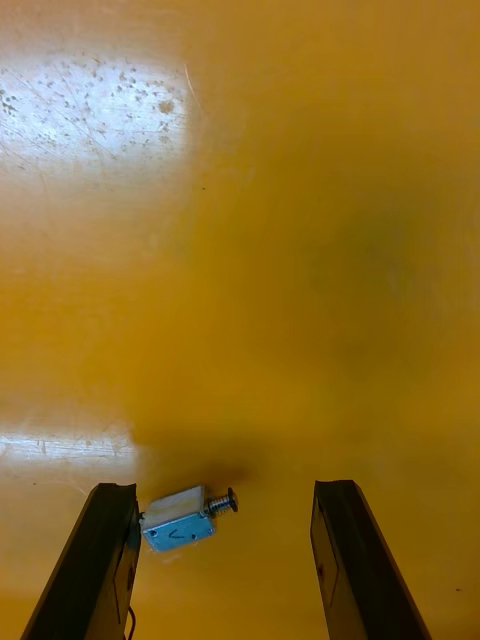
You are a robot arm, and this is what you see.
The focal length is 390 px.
shallower of point (325,437) and point (175,187): point (175,187)
camera range to point (133,306): 10.6 cm
distance from camera to point (111,470): 12.1 cm
